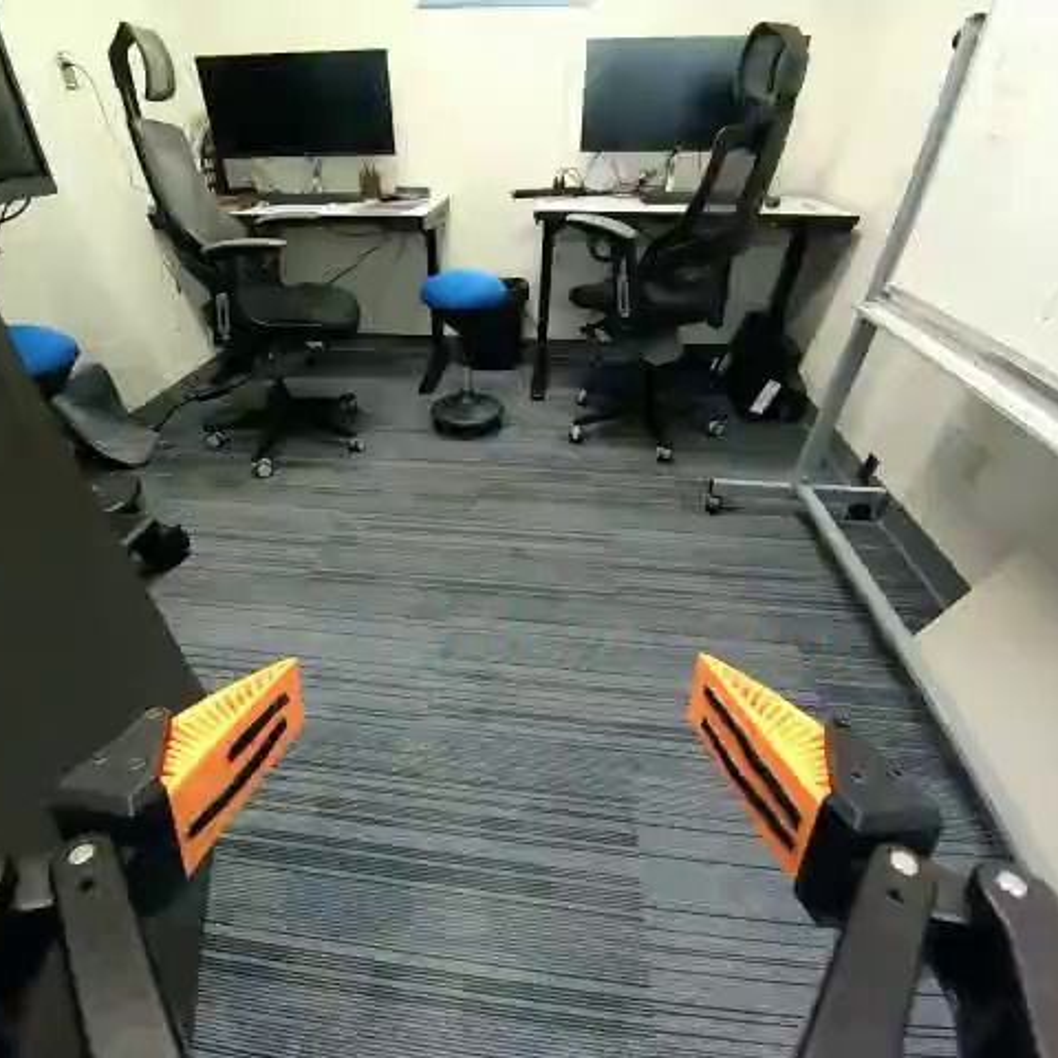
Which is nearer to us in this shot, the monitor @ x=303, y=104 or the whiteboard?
whiteboard
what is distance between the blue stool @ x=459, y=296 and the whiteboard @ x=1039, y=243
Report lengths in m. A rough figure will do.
1.5
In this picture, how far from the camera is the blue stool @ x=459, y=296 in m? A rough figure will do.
1.9
